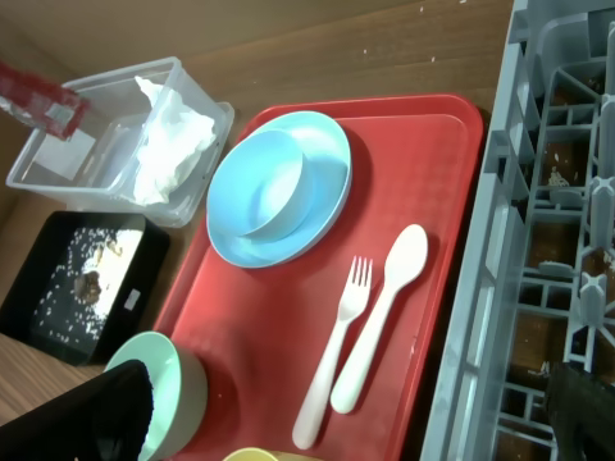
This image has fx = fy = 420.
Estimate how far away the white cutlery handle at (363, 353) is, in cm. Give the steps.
Actual span ≈ 10.2 cm
Edge pixels: (338, 412), (391, 288)
Apparent span = √((391 − 338)² + (412 − 288)²) = 135 px
Distance = focal length × actual span / apparent span = 420 × 10.2 / 135 = 31.7 cm
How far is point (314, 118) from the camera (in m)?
0.45
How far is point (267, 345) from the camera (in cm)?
38.2
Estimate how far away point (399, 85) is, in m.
0.44
